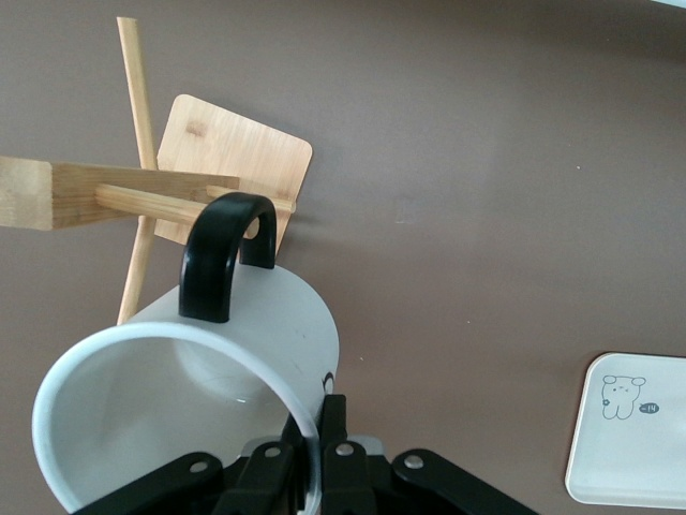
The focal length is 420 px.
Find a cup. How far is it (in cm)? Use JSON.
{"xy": [173, 383], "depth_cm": 20.3}
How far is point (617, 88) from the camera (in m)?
0.485
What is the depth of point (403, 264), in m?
0.506
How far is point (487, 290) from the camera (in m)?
0.518
